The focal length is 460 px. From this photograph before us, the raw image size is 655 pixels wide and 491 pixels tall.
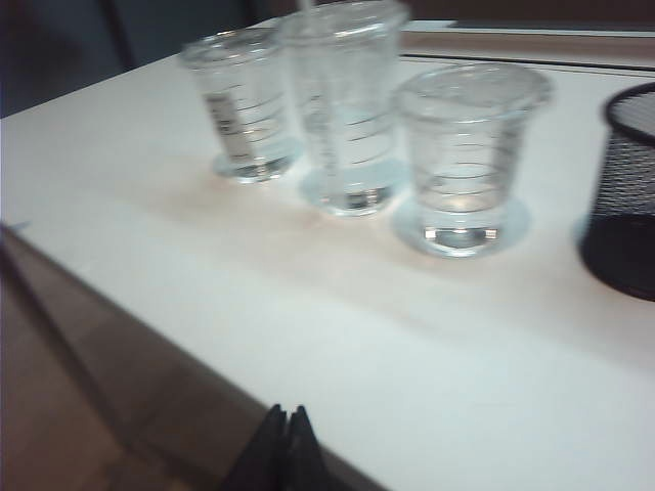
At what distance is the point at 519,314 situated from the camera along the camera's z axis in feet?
0.90

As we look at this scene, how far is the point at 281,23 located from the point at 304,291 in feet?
0.66

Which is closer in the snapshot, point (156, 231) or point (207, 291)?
point (207, 291)

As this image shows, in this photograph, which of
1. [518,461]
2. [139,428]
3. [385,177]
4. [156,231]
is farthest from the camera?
[139,428]

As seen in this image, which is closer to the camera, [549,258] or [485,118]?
[485,118]

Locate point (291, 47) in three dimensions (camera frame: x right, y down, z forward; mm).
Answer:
(-29, -135, 321)

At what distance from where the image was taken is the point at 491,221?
1.020ft

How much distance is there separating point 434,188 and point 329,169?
0.315 ft

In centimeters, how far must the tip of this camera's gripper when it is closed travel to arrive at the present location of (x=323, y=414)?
15.2

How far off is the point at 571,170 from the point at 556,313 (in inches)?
6.86

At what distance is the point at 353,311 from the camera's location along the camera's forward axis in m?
0.30

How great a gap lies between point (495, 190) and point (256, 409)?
19.6 centimetres

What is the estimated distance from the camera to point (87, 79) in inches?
110.25

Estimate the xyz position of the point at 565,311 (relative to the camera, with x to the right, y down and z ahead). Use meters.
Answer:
(0.135, 0.039, 0.271)

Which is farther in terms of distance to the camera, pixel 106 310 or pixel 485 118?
pixel 106 310

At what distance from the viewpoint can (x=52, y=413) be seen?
46.70 inches

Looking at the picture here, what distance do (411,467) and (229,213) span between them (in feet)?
0.91

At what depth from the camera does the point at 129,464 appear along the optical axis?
1.04 metres

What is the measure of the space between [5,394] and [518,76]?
1.50 m

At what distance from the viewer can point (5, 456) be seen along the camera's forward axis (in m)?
1.10

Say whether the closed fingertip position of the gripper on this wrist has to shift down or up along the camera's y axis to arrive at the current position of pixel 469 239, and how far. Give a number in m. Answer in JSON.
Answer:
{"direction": "up", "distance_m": 0.040}

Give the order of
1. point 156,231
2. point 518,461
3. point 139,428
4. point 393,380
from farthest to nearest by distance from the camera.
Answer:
1. point 139,428
2. point 156,231
3. point 393,380
4. point 518,461

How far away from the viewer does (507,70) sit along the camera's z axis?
290 millimetres

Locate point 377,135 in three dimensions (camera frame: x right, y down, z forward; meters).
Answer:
(0.033, -0.081, 0.348)

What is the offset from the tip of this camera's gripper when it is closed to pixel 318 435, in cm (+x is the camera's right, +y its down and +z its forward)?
(0.2, 5.7, 13.4)

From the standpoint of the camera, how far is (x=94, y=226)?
437 mm

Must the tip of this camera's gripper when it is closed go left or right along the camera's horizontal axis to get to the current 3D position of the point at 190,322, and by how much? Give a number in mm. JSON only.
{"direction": "left", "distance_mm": 86}
